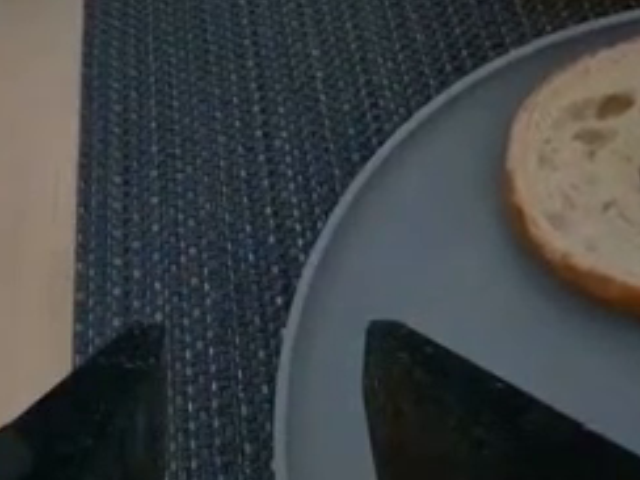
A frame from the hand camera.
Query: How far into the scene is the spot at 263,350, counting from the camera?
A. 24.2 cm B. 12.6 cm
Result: A
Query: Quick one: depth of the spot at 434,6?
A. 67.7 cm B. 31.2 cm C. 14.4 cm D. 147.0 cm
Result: B
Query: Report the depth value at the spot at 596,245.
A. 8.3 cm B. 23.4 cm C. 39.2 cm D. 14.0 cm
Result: B
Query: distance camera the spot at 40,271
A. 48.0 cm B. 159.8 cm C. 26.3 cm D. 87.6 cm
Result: C
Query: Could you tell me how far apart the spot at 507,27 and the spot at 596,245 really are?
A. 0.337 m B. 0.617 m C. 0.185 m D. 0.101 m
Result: D
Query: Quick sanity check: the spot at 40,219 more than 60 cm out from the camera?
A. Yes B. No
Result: B
